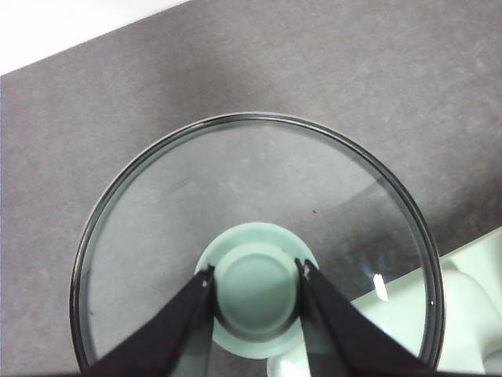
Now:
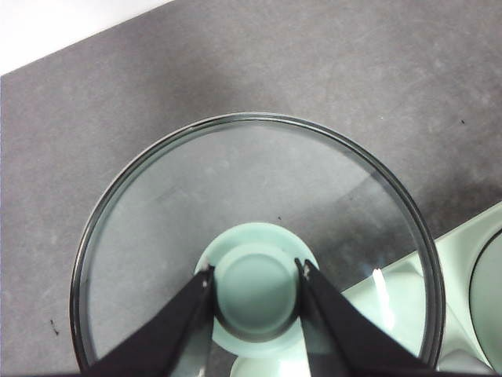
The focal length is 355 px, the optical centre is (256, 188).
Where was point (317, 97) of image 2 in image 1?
[356, 92]
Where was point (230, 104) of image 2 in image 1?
[268, 96]
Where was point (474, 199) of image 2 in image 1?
out of view
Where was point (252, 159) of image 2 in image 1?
[288, 151]
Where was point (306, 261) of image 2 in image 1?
on the gripper
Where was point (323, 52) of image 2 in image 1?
[363, 47]
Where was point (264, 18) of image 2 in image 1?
[305, 11]
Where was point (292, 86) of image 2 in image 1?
[330, 80]
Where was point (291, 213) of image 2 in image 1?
[326, 207]
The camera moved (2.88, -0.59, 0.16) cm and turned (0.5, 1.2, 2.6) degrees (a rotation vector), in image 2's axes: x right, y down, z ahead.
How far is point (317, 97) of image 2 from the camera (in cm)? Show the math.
In image 1: (356, 92)
Lens distortion: small
Corrected for the turn = (356, 92) rotated by (-0.5, -1.2, -2.6) degrees = (343, 92)
Disparity in x = 343 - 317 = 26 px
Pixels from centre = 343 - 256 = 87 px
Depth = (focal length * move right - pixels from centre * move ahead) / disparity = (355 * 2.88 - 87 * 0.16) / 26 = (1022.4 - 13.92) / 26 = 1008.48 / 26 = 38.8 cm
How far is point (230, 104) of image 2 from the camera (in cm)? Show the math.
In image 1: (268, 96)
Lens distortion: small
Corrected for the turn = (268, 96) rotated by (-0.5, -1.2, -2.6) degrees = (256, 99)
Disparity in x = 256 - 230 = 26 px
Pixels from centre = 256 - 256 = 0 px
Depth = (focal length * move right - pixels from centre * move ahead) / disparity = (355 * 2.88 - 0 * 0.16) / 26 = (1022.4 - 0) / 26 = 1022.4 / 26 = 39.3 cm
